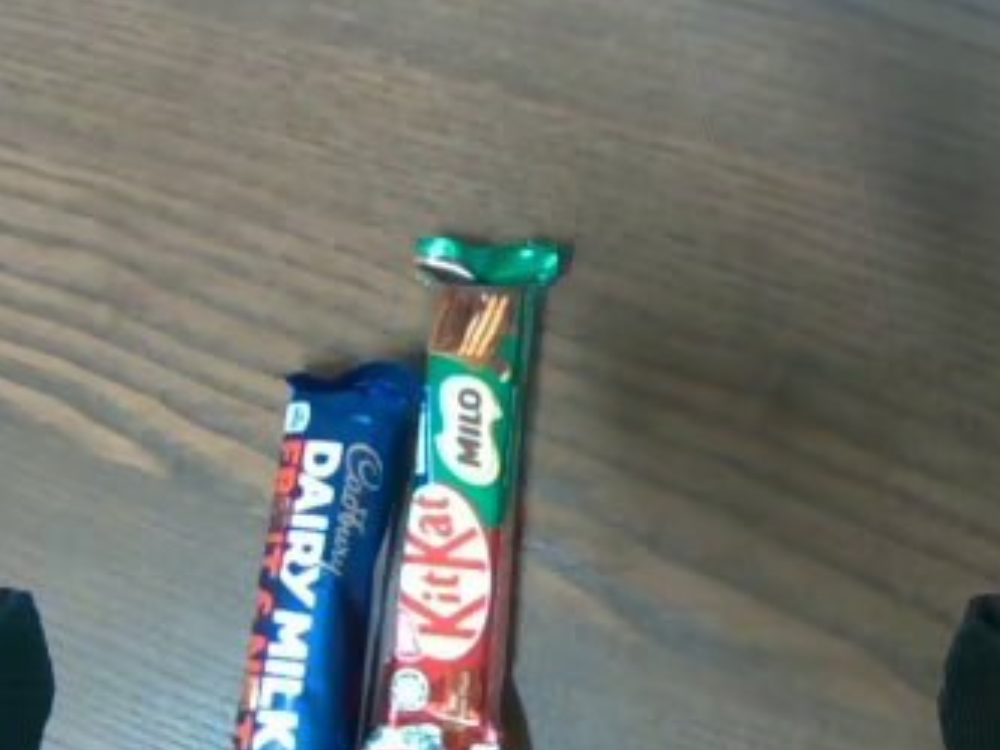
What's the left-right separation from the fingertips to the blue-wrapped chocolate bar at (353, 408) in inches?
Should be 1.3 inches to the left.

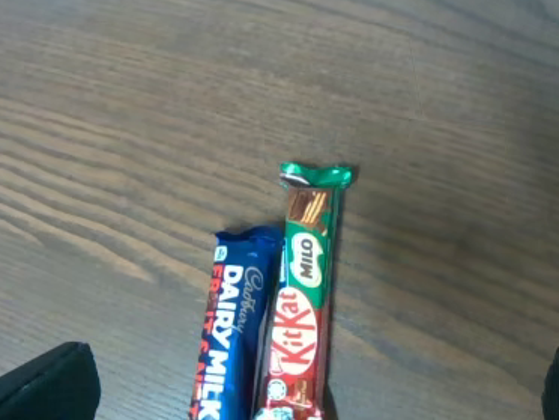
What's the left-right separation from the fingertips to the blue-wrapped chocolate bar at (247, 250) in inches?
Should be 1.4 inches to the left.

